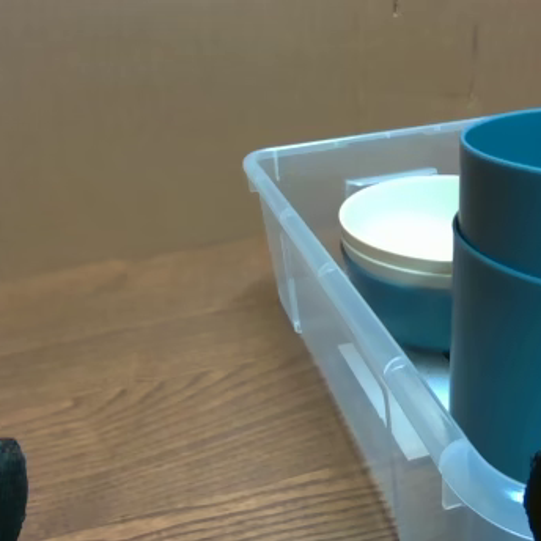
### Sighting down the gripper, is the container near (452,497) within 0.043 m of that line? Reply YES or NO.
NO

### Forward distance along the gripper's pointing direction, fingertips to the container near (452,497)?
3.8 cm

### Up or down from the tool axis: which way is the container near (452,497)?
down

